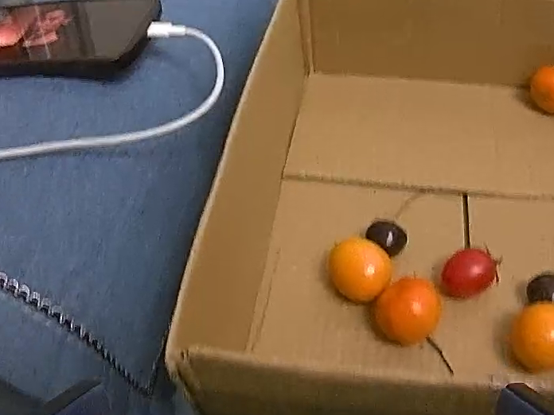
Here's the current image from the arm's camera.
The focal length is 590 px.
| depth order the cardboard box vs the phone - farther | the cardboard box |
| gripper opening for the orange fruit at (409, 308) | 3.9 cm |
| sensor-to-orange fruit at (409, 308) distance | 32.5 cm |
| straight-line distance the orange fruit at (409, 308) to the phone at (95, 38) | 24.2 cm |
